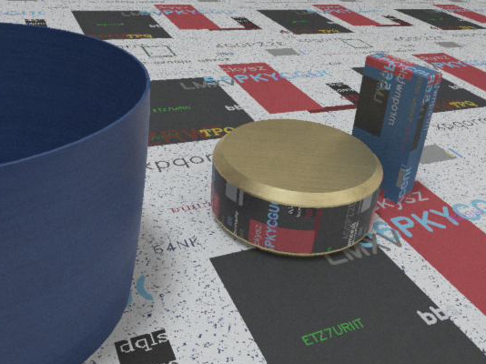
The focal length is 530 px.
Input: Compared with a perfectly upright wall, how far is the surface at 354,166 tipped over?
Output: 90 deg.
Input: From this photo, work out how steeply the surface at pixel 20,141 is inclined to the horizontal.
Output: 83 deg.
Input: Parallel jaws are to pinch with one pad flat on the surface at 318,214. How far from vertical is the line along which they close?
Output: 90 deg.
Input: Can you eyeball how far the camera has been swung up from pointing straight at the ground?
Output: 59 deg.
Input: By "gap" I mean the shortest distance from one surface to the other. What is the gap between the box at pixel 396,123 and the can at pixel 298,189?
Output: 0.9 cm.
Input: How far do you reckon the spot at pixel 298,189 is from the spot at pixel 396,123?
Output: 8.0 cm.
